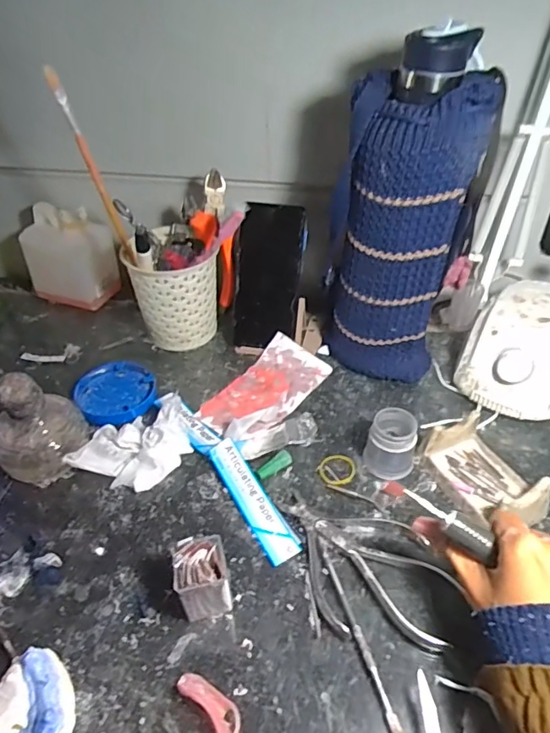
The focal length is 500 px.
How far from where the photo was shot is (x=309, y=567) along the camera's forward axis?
0.380m

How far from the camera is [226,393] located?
52.2 centimetres

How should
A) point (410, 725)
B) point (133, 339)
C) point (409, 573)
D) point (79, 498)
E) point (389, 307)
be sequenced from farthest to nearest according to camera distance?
point (133, 339)
point (389, 307)
point (79, 498)
point (409, 573)
point (410, 725)

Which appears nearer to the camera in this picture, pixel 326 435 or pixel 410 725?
pixel 410 725

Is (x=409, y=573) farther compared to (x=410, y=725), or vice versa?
(x=409, y=573)

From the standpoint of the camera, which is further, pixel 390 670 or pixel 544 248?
pixel 544 248

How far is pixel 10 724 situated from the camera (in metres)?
0.299

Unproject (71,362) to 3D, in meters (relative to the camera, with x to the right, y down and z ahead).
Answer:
(-0.230, -0.004, 0.564)

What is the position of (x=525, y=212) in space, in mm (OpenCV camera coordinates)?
(250, -154, 498)

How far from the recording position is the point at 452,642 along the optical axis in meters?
0.340

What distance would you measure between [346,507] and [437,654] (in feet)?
0.402

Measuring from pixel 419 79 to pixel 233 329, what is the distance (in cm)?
30.6

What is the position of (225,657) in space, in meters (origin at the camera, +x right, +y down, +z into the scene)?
(-0.033, 0.195, 0.336)

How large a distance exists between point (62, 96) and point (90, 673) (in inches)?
17.16

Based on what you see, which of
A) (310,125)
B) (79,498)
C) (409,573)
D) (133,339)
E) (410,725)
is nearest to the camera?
(410,725)

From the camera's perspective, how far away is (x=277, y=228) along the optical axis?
528mm

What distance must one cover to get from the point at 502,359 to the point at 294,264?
227 millimetres

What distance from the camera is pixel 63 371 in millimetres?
560

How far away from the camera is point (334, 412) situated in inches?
19.89

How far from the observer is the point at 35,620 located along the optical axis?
35.5cm

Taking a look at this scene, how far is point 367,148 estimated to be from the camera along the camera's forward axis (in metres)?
0.402

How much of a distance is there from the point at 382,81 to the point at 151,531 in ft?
1.320

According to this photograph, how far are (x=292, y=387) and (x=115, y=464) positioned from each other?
7.57 inches
